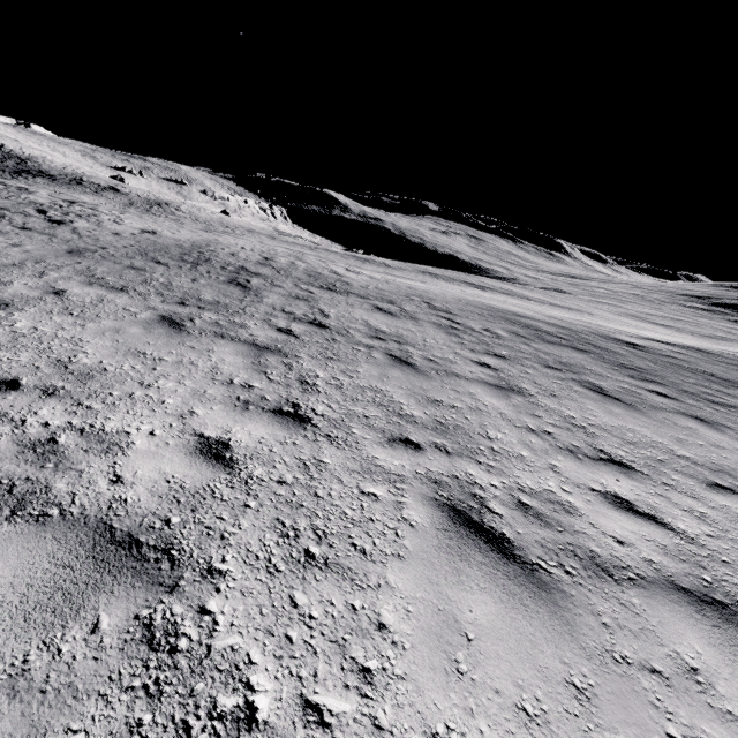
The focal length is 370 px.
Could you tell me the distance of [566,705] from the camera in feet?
6.11

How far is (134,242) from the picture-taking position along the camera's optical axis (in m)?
12.4

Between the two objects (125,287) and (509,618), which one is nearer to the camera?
(509,618)

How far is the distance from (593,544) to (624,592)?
0.46 metres

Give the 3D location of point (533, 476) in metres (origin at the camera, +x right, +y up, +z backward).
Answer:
(1.79, -1.17, -4.02)

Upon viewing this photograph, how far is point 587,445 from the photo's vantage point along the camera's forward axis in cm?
504

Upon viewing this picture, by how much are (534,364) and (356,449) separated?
20.0 ft

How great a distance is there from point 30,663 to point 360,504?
199 cm

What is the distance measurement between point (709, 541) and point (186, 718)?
4.44 metres

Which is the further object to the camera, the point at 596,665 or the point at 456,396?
the point at 456,396

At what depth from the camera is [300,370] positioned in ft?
18.1

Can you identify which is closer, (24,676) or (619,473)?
(24,676)

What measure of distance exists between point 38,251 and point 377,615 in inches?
447

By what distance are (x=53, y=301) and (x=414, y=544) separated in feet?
22.9

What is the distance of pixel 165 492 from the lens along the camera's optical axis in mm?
2697

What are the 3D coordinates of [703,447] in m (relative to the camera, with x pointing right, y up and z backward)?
(5.24, -1.24, -5.78)

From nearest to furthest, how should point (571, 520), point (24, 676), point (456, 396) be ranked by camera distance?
point (24, 676) → point (571, 520) → point (456, 396)

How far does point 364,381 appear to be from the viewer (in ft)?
18.5

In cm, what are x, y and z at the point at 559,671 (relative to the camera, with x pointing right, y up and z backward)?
(104, -166, -202)

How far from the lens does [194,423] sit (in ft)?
12.0

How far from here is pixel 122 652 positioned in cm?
170

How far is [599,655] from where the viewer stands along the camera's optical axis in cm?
216

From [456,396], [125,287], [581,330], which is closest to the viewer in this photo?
[456,396]
